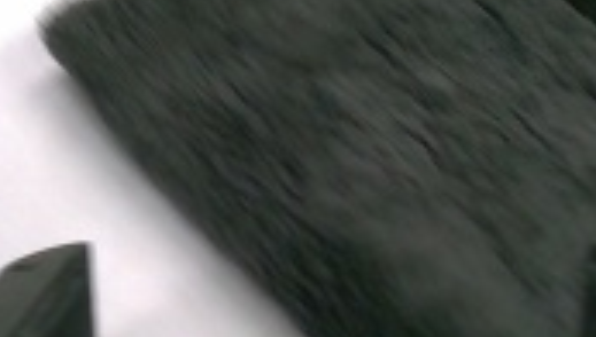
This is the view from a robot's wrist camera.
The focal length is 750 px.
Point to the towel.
(425,146)
